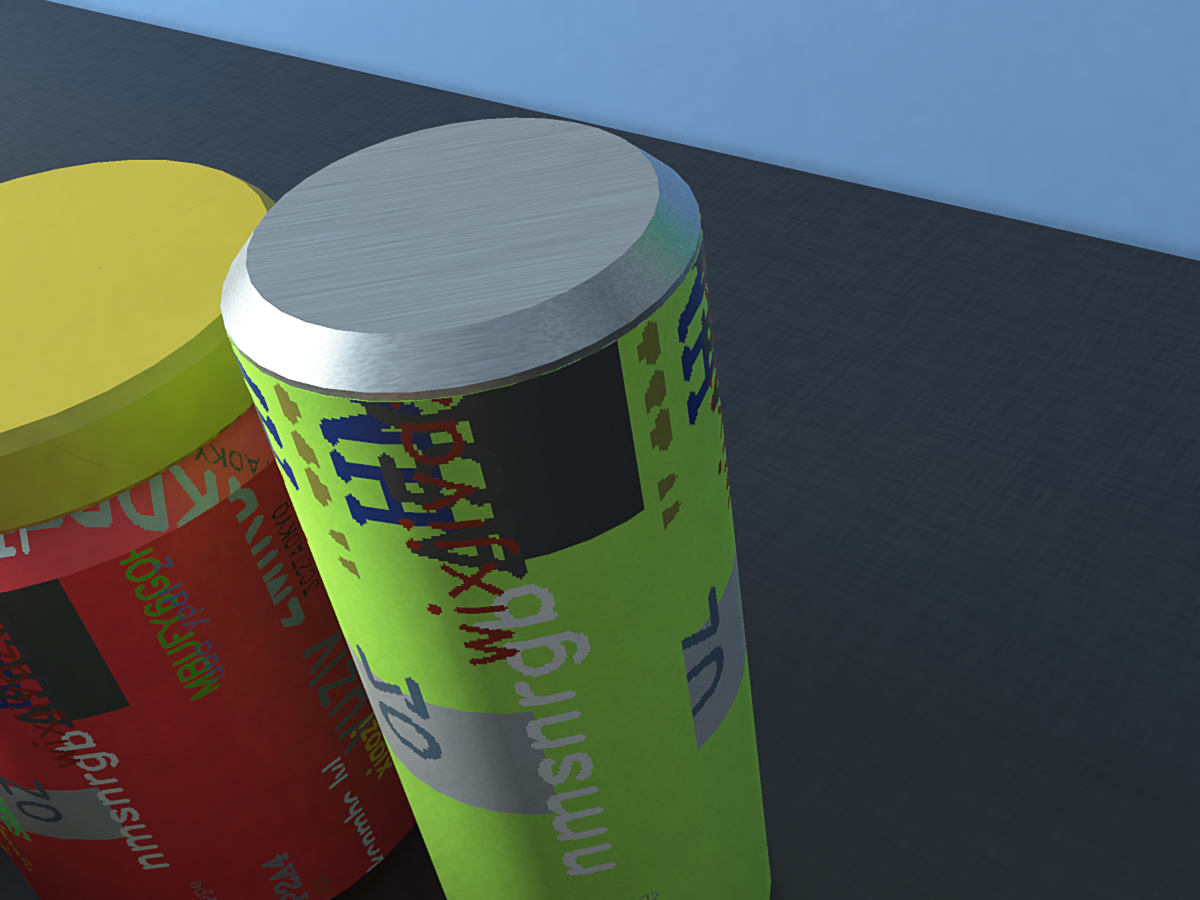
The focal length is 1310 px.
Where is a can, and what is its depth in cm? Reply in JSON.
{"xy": [519, 500], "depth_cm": 13.3}
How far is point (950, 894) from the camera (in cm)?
21.7
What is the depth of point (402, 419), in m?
0.126
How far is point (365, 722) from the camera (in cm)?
21.5
